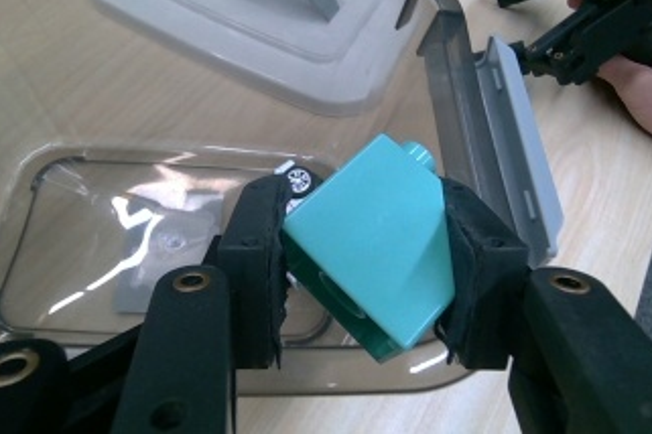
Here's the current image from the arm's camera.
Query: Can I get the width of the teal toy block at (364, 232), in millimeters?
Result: 35 millimeters.
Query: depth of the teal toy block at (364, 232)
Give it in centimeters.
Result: 9.0 centimeters.
